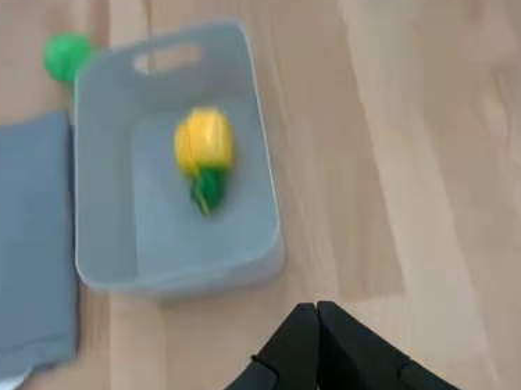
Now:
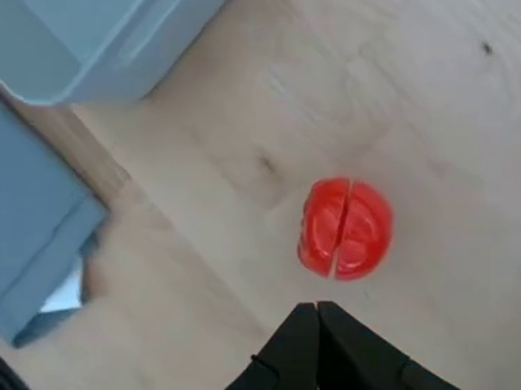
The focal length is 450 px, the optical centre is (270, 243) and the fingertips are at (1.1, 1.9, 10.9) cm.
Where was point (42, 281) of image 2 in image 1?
out of view
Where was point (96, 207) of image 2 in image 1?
[71, 347]
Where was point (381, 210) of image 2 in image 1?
out of view
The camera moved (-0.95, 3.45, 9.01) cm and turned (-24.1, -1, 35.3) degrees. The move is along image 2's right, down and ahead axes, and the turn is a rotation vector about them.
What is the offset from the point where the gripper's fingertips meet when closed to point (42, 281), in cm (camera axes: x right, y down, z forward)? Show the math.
Same point in image 1: out of view, so can't triangulate
Depth: about 30.4 cm
Right of the camera = (x - centre x) * depth / focal length = (42 - 270) * 30.4 / 450 = -15.4 cm
Down from the camera = (y - centre y) * depth / focal length = (281 - 243) * 30.4 / 450 = 2.6 cm
Offset = (right, down, depth) - fingertips = (-15.4, 2.6, 30.4) - (1.1, 1.9, 10.9) = (-16.5, 0.7, 19.5) cm
Between the fingers? no
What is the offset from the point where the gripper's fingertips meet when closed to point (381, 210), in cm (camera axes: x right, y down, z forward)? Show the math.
Same point in image 1: out of view, so can't triangulate
Depth: about 23.2 cm
Right of the camera = (x - centre x) * depth / focal length = (381 - 270) * 23.2 / 450 = 5.7 cm
Down from the camera = (y - centre y) * depth / focal length = (210 - 243) * 23.2 / 450 = -1.7 cm
Offset = (right, down, depth) - fingertips = (5.7, -1.7, 23.2) - (1.1, 1.9, 10.9) = (4.6, -3.6, 12.3) cm
Between the fingers? no
